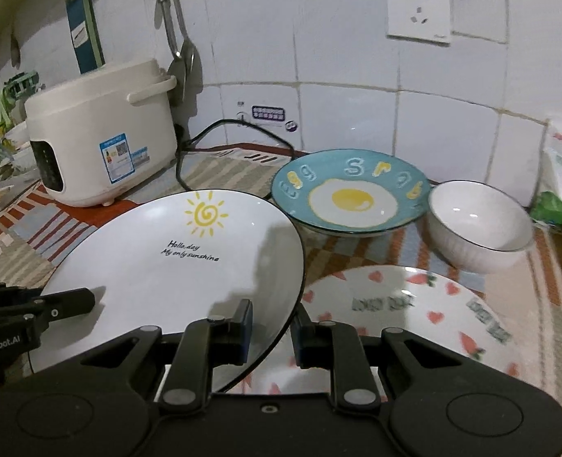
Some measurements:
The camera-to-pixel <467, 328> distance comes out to 0.204m.
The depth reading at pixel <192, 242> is 0.224m.
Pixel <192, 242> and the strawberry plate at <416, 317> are 0.191m apart.
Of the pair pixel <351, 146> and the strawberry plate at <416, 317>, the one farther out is pixel <351, 146>.
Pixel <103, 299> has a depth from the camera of 0.188m.
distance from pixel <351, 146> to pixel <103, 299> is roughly 0.405m
